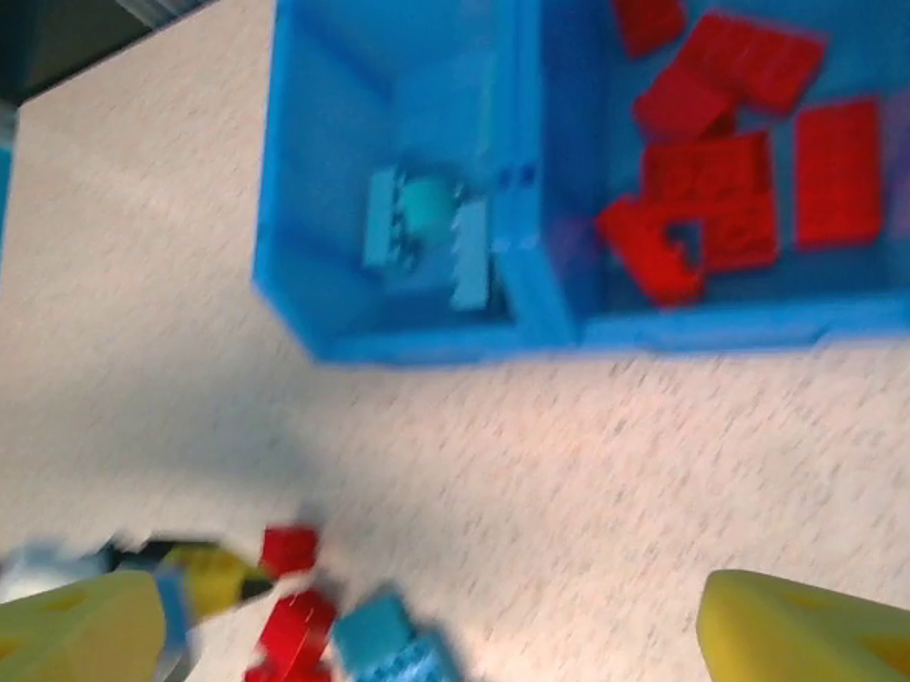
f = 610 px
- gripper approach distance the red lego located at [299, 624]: 20 cm
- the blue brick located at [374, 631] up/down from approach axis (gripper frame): 23 cm down
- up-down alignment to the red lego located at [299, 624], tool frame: 24 cm down
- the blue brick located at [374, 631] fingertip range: 30 cm
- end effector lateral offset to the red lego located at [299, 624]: 8 cm to the left
